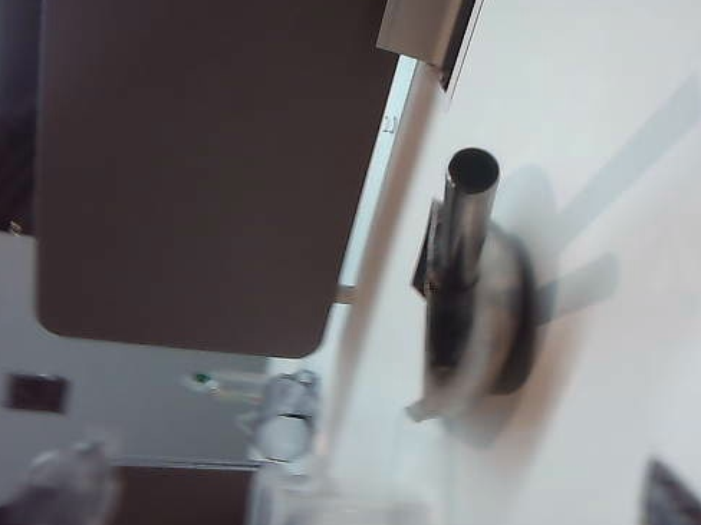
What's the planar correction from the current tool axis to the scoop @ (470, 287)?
right 2.2 cm, then down 11.0 cm
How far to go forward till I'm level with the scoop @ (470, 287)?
~18.2 cm
